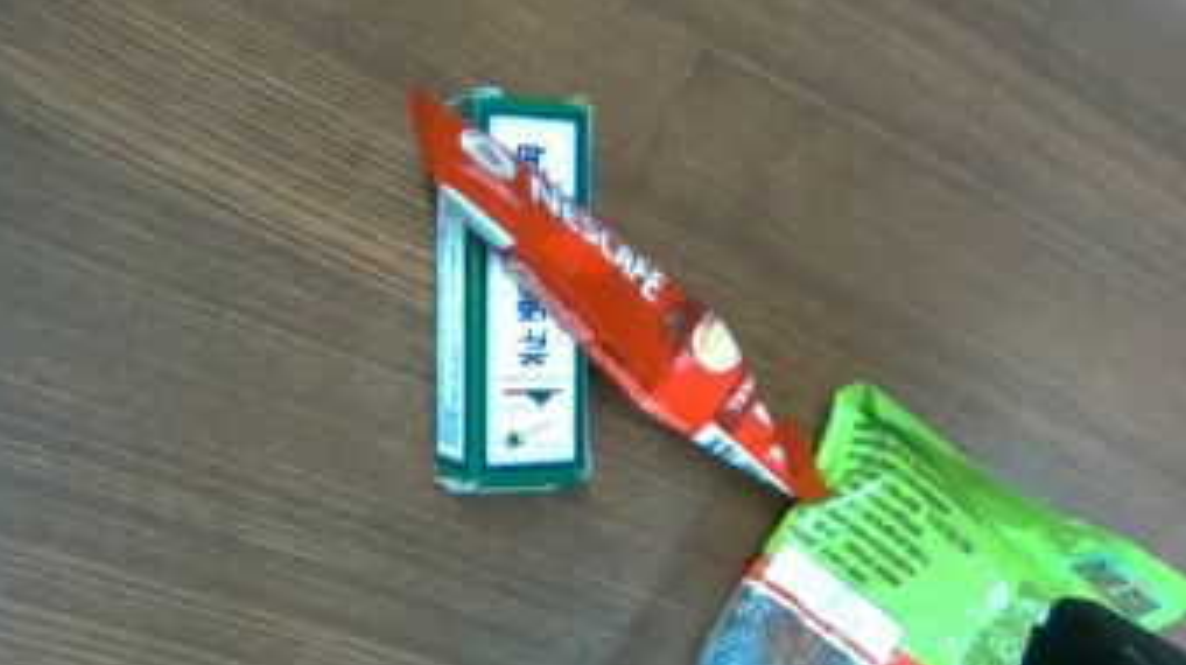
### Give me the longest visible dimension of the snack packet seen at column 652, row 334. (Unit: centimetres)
15.2

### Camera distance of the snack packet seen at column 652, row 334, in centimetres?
28.4

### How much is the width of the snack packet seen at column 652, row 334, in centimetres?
2.7

